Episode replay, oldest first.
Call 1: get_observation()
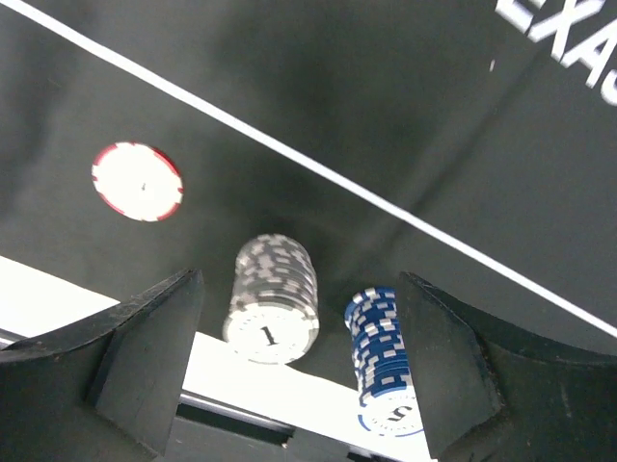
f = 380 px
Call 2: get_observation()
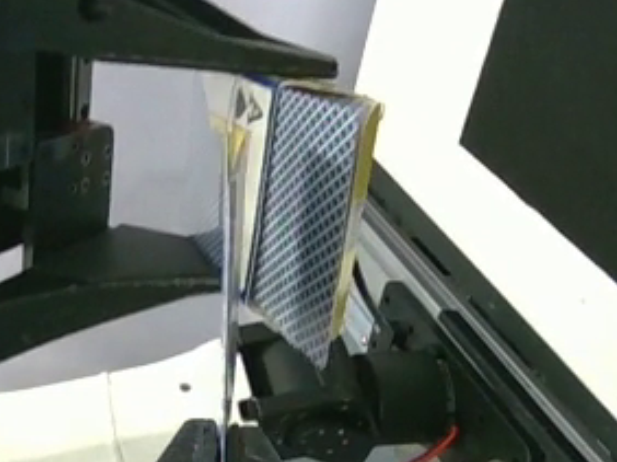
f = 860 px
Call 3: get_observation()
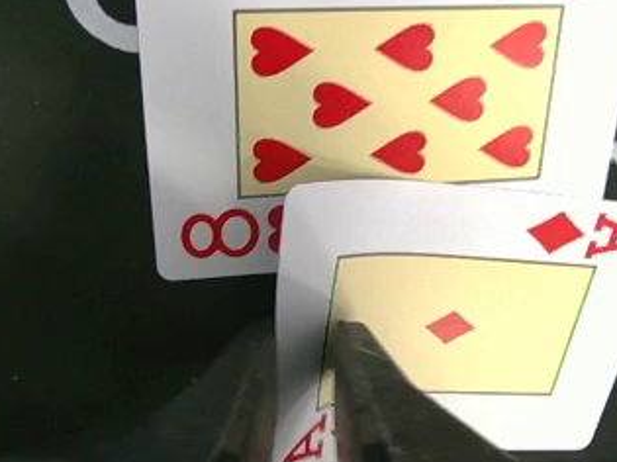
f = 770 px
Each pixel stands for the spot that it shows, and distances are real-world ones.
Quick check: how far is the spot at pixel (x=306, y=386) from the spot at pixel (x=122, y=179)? About 5.6 cm, straight-line.
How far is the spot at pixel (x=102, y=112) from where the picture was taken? Around 12.6 cm.
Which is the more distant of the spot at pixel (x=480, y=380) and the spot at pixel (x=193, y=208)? The farther one is the spot at pixel (x=480, y=380).
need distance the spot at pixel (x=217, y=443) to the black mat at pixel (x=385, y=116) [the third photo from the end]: Approximately 28.2 cm.
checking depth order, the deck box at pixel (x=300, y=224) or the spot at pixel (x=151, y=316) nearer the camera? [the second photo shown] The deck box at pixel (x=300, y=224) sits closer.
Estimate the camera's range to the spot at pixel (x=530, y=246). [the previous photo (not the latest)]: 51.6 cm, roughly.
